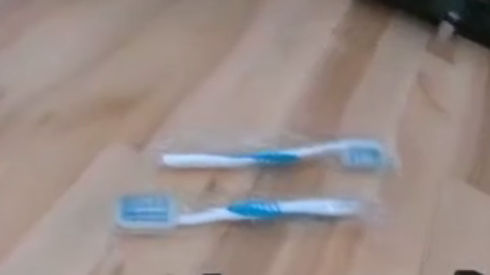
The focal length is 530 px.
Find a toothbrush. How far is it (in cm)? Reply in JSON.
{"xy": [147, 212], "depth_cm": 30.2}
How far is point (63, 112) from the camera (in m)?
0.35
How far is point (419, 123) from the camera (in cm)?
44.0
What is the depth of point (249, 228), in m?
0.33
